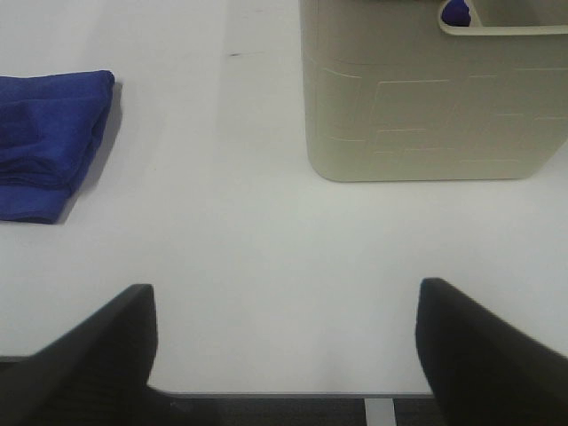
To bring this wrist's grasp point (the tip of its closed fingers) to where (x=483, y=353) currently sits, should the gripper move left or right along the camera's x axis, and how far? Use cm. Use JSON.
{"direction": "right", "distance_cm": 3.9}

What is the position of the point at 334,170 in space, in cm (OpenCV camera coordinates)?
(4.3, -2.3, 38.0)

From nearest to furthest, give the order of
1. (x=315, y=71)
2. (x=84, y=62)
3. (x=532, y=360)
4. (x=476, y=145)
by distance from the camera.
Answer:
(x=532, y=360)
(x=315, y=71)
(x=476, y=145)
(x=84, y=62)

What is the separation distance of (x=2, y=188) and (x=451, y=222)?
0.381 metres

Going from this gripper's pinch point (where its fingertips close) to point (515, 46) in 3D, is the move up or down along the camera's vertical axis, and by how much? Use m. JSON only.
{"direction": "up", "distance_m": 0.116}

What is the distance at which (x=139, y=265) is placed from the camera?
1.147 ft

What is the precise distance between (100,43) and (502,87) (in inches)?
16.06

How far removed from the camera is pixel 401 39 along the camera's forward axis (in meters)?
0.247

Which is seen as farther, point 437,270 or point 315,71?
point 437,270

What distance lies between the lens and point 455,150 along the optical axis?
1.144ft

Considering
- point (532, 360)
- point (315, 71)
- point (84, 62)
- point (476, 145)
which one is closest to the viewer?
point (532, 360)

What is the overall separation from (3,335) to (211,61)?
317mm

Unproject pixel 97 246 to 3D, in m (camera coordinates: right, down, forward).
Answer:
(-0.150, 0.039, 0.357)

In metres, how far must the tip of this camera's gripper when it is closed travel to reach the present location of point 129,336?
0.040

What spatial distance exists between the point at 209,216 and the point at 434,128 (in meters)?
0.192

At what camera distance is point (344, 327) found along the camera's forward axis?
12.91 inches

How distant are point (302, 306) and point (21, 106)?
0.305 meters

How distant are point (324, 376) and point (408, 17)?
0.766ft

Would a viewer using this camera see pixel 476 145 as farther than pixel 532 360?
Yes

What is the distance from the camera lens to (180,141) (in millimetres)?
419

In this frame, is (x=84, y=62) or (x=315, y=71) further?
(x=84, y=62)

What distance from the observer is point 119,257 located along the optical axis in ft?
1.157

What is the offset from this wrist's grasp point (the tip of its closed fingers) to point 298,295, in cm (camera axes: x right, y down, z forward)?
(1.1, 4.3, 22.0)

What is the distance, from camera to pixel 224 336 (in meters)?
0.322

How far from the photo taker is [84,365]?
80 millimetres

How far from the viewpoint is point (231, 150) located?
41.6 cm

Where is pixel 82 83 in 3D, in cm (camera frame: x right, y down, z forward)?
(-19.2, -10.8, 42.6)
